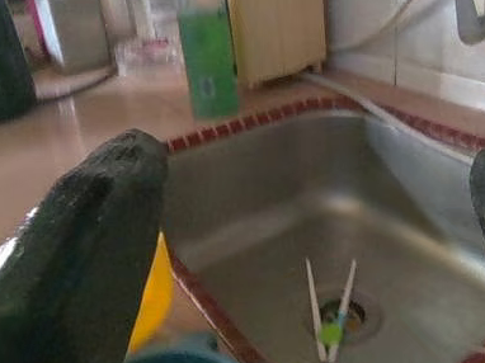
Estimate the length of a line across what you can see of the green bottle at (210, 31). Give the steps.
Physical size ≈ 5.7 cm
Opposite edges: (181, 36), (229, 29)
Size in the image = √((229 - 181)² + (36 - 29)²) = 49 px
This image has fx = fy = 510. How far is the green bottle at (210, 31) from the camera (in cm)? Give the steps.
Depth = focal length × physical size / size in the image = 510 × 5.7 / 49 = 59.3 cm
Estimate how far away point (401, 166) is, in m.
0.59
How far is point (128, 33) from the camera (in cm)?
102.1
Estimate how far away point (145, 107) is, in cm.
70.1
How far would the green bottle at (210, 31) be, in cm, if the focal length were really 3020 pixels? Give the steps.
Depth = focal length × physical size / size in the image = 3020 × 5.7 / 49 = 351.3 cm
